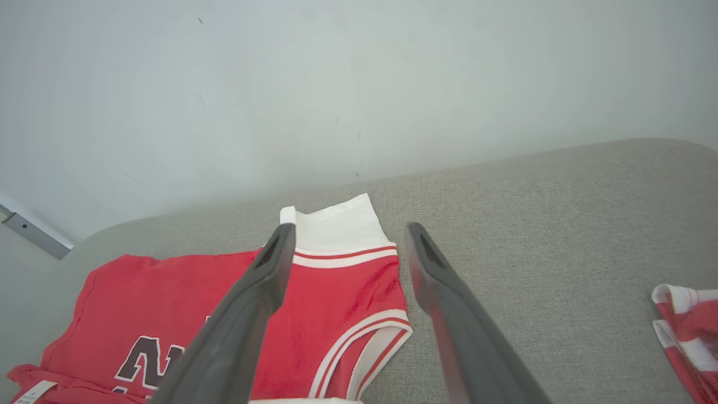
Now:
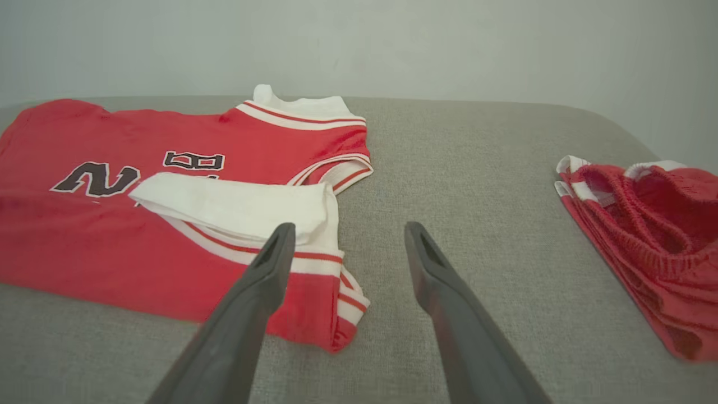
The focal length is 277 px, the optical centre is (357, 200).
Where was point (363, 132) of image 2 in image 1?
[396, 264]
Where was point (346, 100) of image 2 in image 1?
[374, 195]
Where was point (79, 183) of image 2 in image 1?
[137, 368]
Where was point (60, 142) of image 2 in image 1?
[120, 309]
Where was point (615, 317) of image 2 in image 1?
out of view
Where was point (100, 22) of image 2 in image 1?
[144, 147]
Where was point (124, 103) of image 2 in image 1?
[173, 234]
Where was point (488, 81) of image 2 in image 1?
[535, 115]
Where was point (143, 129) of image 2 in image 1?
[186, 283]
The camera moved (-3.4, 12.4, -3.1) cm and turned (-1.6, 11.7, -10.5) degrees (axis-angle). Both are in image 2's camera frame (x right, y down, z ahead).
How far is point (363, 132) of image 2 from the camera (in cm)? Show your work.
Same point in image 1: (396, 264)
Lens distortion: small
Without the rotation = (396, 264) rotated by (1.6, -11.7, 10.5) degrees = (328, 257)
Parallax in y = 257 - 132 = 125 px
Pixels from centre = 257 - 200 = 57 px
Depth = (focal length * move down - pixels from centre * move ahead) / parallax = (277 * 12.4 - 57 * (-3.1)) / 125 = (3434.8 - (-176.7)) / 125 = 3611.5 / 125 = 28.9 cm
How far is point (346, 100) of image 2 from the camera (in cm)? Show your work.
Same point in image 1: (374, 195)
Lens distortion: small
Without the rotation = (374, 195) rotated by (1.6, -11.7, 10.5) degrees = (319, 185)
Parallax in y = 185 - 100 = 85 px
Pixels from centre = 185 - 200 = -15 px
Depth = (focal length * move down - pixels from centre * move ahead) / parallax = (277 * 12.4 - (-15) * (-3.1)) / 85 = (3434.8 - 46.5) / 85 = 3388.3 / 85 = 39.9 cm
